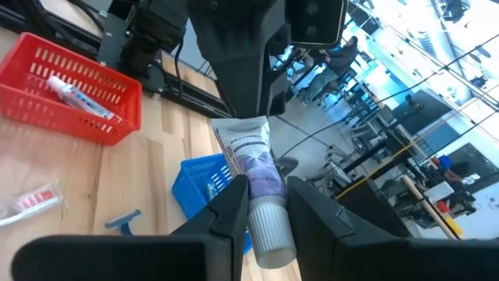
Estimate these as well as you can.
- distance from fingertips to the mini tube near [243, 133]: 0.03 meters
